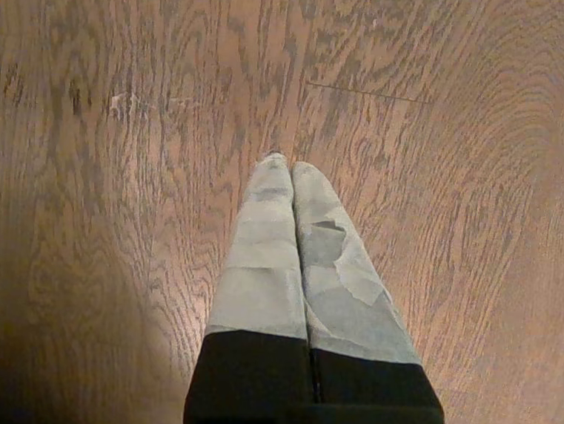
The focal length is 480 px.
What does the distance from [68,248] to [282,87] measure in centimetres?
28.9

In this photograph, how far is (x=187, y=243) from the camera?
0.518 m

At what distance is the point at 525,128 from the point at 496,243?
12.8 centimetres

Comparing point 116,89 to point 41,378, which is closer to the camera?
point 116,89

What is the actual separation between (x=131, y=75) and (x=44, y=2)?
10.6 centimetres

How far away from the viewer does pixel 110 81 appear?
0.462 m

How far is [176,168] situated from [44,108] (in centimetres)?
14.6

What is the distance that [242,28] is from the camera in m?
0.461

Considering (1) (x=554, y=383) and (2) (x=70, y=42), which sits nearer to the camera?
(2) (x=70, y=42)

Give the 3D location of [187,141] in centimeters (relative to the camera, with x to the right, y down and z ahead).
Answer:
(-9.9, -7.3, 48.7)

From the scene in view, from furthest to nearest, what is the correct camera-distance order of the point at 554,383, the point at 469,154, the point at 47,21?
the point at 554,383 > the point at 469,154 > the point at 47,21

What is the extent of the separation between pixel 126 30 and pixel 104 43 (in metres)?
0.025

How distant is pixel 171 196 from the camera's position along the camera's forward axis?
1.646 feet

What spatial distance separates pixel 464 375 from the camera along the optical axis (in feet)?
1.958

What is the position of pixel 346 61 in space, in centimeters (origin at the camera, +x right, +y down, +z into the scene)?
(6.3, -15.1, 47.9)

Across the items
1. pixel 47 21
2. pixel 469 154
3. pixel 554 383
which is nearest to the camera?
pixel 47 21

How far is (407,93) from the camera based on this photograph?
1.623 feet

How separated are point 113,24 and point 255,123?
17.0 centimetres

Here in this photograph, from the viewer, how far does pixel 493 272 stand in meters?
0.562

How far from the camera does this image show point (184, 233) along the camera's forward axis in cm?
51.5

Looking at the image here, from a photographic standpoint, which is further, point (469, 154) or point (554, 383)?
point (554, 383)

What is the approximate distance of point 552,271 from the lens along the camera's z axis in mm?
569

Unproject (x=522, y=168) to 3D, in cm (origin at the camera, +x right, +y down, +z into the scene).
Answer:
(25.7, -4.7, 53.0)
